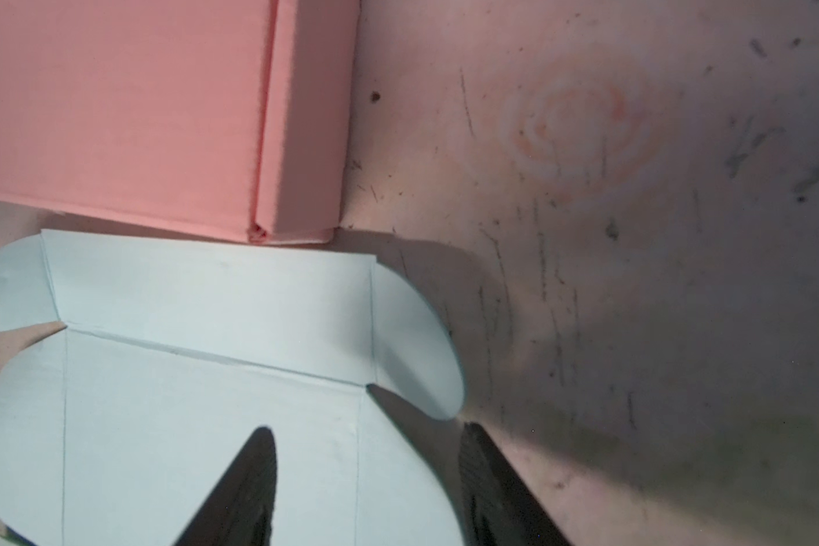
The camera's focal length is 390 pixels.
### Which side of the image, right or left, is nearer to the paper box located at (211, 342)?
left

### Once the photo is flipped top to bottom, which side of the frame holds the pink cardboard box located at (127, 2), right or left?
left

